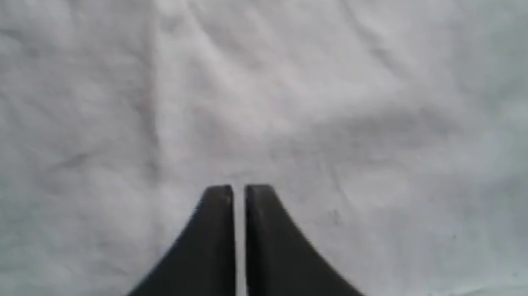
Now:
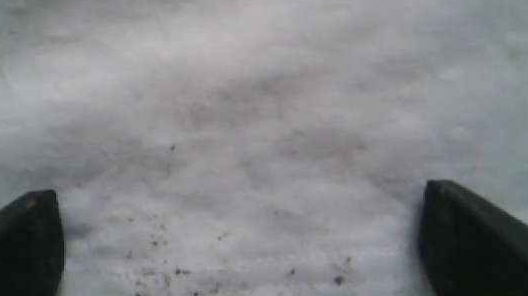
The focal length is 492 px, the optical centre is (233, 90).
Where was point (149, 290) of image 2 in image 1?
out of view
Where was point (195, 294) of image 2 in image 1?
out of view
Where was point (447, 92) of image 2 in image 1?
out of view
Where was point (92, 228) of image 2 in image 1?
out of view
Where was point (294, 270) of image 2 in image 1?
out of view
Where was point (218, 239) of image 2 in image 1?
out of view
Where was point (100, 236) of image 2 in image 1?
out of view
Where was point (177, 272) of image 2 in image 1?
out of view
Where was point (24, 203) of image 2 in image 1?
on the gripper
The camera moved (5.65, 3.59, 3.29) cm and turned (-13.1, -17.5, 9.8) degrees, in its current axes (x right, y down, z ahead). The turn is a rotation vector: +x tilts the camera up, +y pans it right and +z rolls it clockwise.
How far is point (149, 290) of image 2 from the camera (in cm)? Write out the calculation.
In image 1: out of view, so can't triangulate
Depth by eye ≈ 12.4 cm
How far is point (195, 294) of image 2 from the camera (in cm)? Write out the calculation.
In image 1: out of view, so can't triangulate
Depth by eye ≈ 12.4 cm
